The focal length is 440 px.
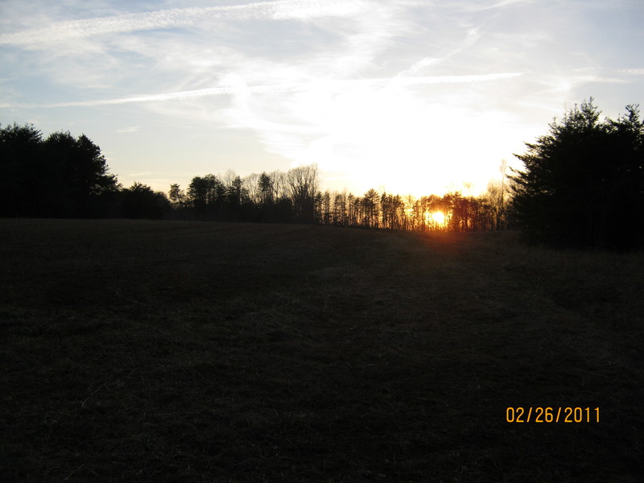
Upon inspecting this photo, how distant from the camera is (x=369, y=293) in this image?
13188 millimetres

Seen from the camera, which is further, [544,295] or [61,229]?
[61,229]

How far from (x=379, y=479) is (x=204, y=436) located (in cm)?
199

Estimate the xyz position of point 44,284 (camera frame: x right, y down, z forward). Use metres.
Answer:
(-6.77, 1.05, 10.69)

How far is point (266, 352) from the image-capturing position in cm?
784

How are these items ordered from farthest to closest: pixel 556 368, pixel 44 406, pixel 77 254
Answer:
pixel 77 254, pixel 556 368, pixel 44 406

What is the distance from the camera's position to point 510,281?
1488 centimetres

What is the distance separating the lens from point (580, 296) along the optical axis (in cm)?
1252

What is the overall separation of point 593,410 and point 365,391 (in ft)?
9.91

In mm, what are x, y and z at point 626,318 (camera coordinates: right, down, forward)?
(7178, 1811, 10312)

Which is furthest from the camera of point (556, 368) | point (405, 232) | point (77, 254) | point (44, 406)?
point (405, 232)

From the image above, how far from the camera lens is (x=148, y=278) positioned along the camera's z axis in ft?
41.3

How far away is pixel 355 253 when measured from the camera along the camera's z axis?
920 inches

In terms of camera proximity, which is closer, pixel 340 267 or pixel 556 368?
pixel 556 368

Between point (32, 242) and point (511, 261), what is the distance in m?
19.6

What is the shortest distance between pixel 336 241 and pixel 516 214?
12.6 meters

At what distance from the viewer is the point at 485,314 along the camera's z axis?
1078 centimetres

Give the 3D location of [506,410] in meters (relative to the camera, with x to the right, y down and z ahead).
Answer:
(2.43, 2.23, 5.76)

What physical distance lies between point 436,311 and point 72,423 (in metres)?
8.43

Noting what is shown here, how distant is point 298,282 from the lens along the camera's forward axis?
14336 millimetres

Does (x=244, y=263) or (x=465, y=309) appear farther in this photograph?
(x=244, y=263)

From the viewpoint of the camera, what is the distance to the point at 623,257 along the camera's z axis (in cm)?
1966

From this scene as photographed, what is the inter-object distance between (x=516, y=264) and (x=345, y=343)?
1152cm
